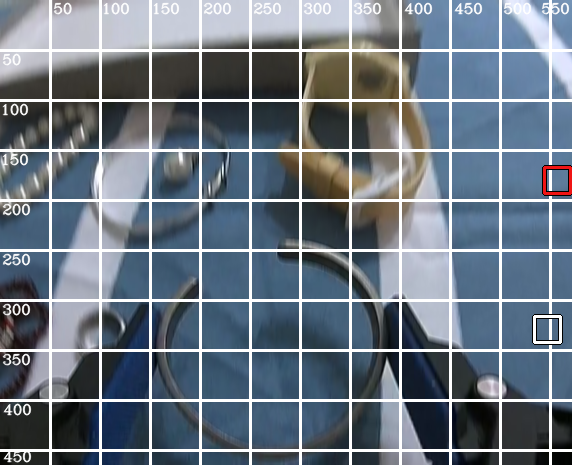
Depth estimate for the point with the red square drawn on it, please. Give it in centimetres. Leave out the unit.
16.4
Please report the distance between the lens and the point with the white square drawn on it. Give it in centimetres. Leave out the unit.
12.7
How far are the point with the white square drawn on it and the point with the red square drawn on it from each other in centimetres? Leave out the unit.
7.6
